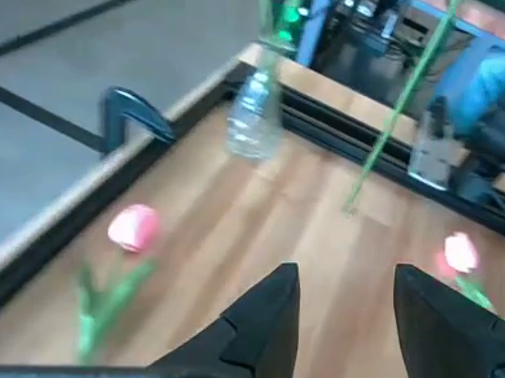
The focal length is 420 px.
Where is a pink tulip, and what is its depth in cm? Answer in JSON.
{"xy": [131, 226], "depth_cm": 38.4}
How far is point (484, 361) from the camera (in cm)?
6.1
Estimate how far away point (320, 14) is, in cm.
152.2
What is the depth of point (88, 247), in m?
0.385
